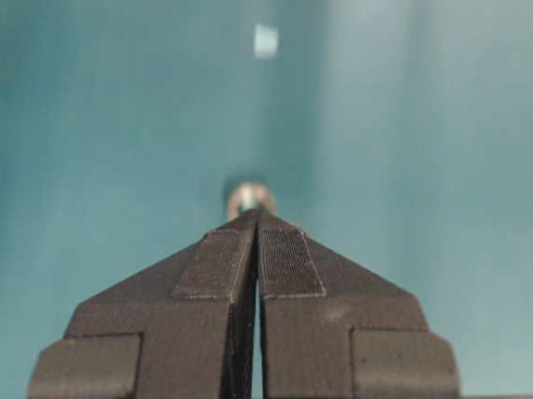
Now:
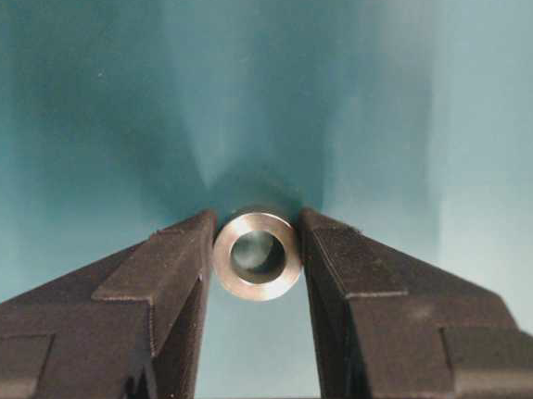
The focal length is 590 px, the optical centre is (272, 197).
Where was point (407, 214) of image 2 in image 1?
[332, 187]
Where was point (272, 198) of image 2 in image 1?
[259, 172]
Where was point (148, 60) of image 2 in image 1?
[200, 95]
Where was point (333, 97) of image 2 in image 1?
[294, 122]
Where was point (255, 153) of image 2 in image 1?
[251, 147]
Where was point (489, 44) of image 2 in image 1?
[374, 101]
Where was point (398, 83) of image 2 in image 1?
[328, 117]
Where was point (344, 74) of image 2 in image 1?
[300, 110]
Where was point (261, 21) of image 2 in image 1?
[259, 81]
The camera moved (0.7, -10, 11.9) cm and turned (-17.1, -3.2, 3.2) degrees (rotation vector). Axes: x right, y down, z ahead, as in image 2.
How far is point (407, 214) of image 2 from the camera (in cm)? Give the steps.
Same point in image 1: (332, 187)
Lens distortion: small
With the camera's turn undone = (332, 187) rotated by (17.1, 3.2, -3.2) degrees = (364, -1)
Disparity in y = -1 - 214 = -215 px
Pixels from centre = -1 - 197 = -198 px
Depth = (focal length * move down - pixels from centre * move ahead) / disparity = (590 * (-10) - (-198) * 11.9) / (-215) = (-5900 - (-2356.2)) / (-215) = -3543.8 / (-215) = 16.5 cm
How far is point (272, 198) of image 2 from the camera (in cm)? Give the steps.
Same point in image 1: (259, 172)
Lens distortion: small
With the camera's turn undone = (259, 172) rotated by (17.1, 3.2, -3.2) degrees = (286, -12)
Disparity in y = -12 - 198 = -210 px
Pixels from centre = -12 - 197 = -209 px
Depth = (focal length * move down - pixels from centre * move ahead) / disparity = (590 * (-10) - (-209) * 11.9) / (-210) = (-5900 - (-2487.1)) / (-210) = -3412.9 / (-210) = 16.3 cm
